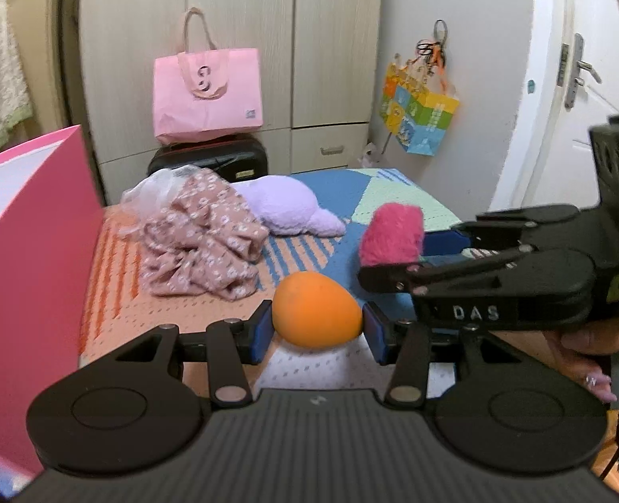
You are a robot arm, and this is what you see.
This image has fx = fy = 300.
<question>In this picture, how far from the camera is the orange egg-shaped soft ball at pixel (x=316, y=309) in inches? Roughly is fine.</question>
<answer>Roughly 6 inches</answer>
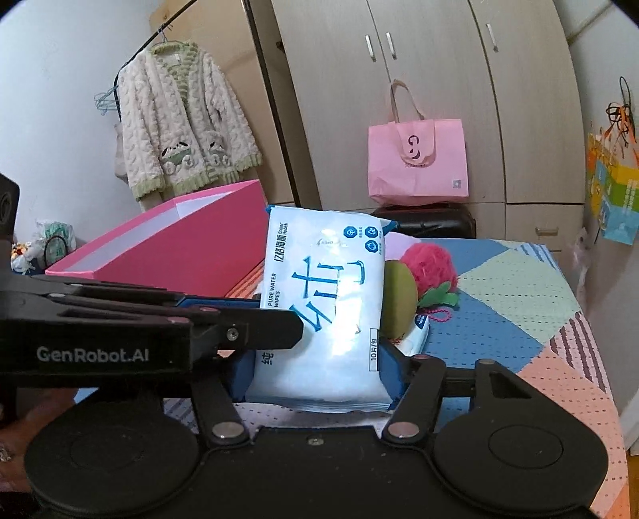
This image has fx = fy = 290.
<question>In this picture, how far from the camera is the open pink box at pixel (x=179, y=248) in inches? Roughly is fine.</question>
<answer>Roughly 11 inches</answer>
